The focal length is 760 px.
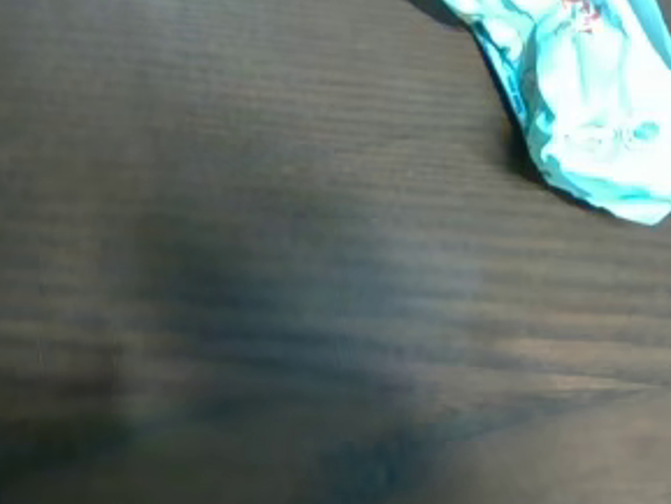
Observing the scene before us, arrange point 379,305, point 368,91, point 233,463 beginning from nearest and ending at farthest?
point 233,463 < point 379,305 < point 368,91

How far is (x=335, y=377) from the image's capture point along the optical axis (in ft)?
0.633

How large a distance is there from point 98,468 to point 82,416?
12 millimetres

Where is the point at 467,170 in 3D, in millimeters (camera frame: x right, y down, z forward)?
(40, -25, 227)

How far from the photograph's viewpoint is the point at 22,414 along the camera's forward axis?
0.575 ft

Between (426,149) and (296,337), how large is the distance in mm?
72

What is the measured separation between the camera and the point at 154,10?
0.758ft

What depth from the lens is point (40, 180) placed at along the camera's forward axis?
20.0 cm

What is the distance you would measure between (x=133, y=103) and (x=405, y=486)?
5.02 inches

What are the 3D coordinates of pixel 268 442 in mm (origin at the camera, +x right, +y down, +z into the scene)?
(-16, 45, 183)

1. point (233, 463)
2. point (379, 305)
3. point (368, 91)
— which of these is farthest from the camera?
point (368, 91)

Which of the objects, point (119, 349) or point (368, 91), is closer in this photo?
point (119, 349)

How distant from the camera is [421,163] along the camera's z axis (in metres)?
0.225

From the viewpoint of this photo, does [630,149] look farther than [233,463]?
Yes

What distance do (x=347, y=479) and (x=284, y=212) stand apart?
0.072m

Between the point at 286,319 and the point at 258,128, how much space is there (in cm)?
5.9

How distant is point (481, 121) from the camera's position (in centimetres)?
23.6

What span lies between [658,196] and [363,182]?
8.5 centimetres

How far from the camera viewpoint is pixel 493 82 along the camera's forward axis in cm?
24.4

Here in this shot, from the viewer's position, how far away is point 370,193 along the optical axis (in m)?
0.217

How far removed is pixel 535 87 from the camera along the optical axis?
214mm

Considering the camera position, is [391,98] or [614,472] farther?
[391,98]

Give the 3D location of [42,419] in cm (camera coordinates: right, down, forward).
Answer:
(-6.7, 3.8, 17.6)
